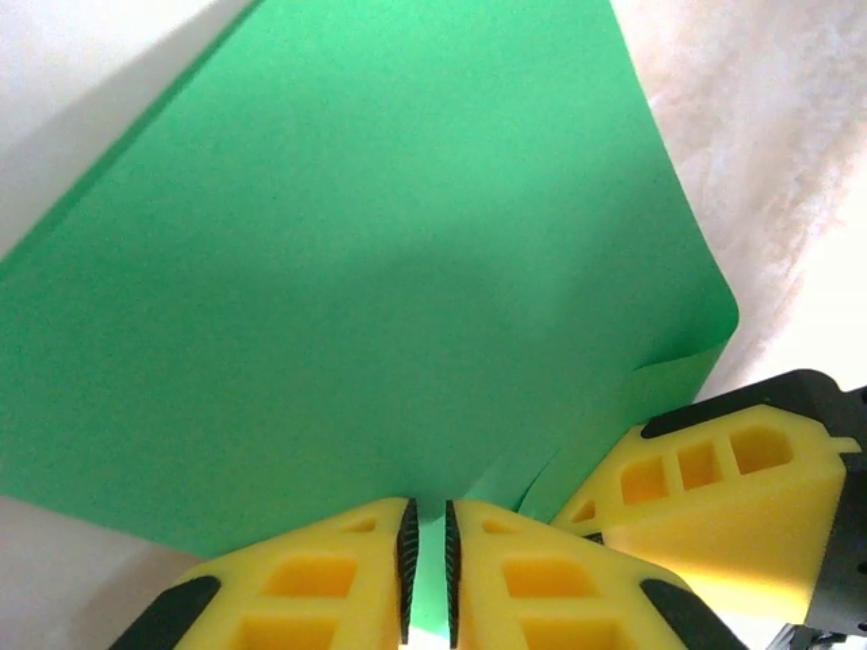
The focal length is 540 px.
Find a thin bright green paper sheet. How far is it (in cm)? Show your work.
Position in the image: (386, 257)
Opposite edges: (120, 528), (628, 59)
Size in pixels = √((628 - 120)² + (528 - 59)²) = 691 px
Physical size ≈ 10.0 cm
Depth = focal length · physical size / size in pixels = 540 · 10.0 / 691 = 7.8 cm
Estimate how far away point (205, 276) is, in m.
0.061
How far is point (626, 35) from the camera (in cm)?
8.4
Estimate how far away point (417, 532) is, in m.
0.089
